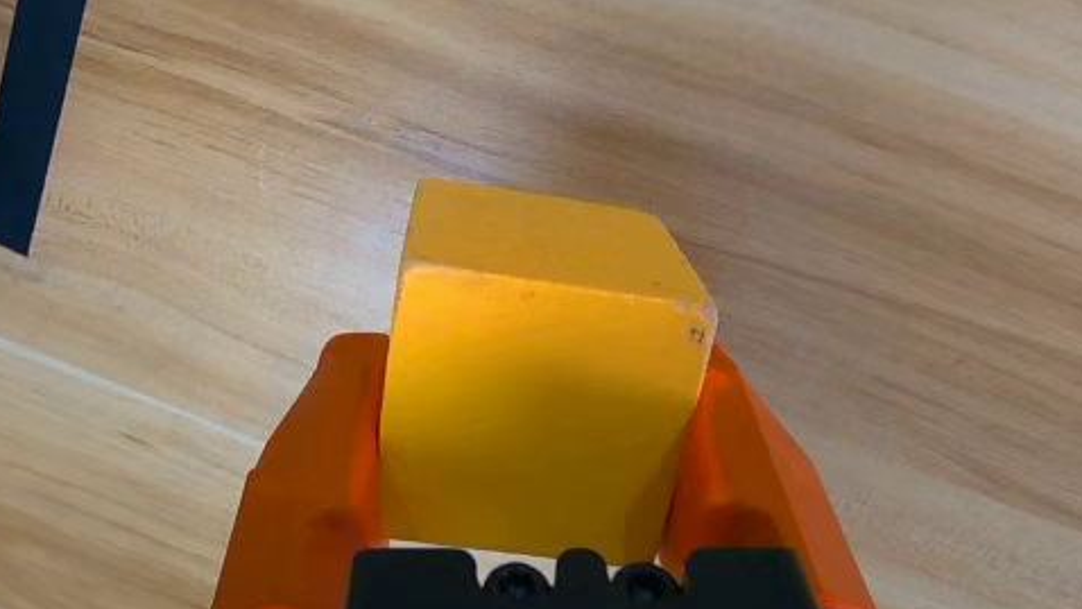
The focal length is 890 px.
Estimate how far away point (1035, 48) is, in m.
0.212
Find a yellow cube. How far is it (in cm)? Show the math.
Position in the image: (553, 315)
Endpoints: (391, 354), (696, 398)
Size in pixels = √((696 − 391)² + (398 − 354)²) = 308 px
Real size ≈ 4.1 cm
Distance = focal length × real size / size in pixels = 890 × 4.1 / 308 = 11.8 cm
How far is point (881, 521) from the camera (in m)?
0.242
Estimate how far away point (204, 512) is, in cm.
27.2
